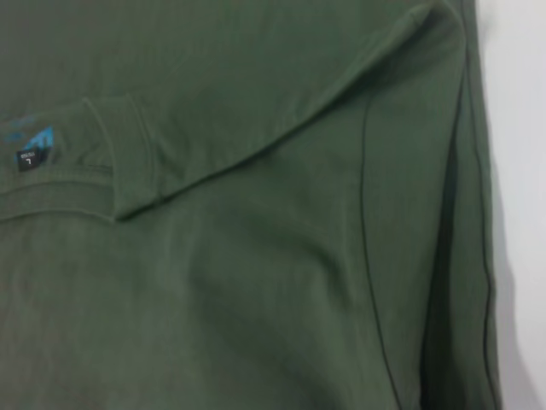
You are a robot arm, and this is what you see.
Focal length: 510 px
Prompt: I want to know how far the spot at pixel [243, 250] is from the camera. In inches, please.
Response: 10.1 inches

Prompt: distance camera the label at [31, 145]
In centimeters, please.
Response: 33.7 centimeters

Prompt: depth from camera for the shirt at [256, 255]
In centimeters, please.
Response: 25.2 centimeters

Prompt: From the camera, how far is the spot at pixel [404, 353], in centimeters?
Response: 21.3 centimeters

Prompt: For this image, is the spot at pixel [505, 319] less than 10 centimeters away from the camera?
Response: no

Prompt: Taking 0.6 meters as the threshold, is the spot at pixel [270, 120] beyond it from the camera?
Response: no

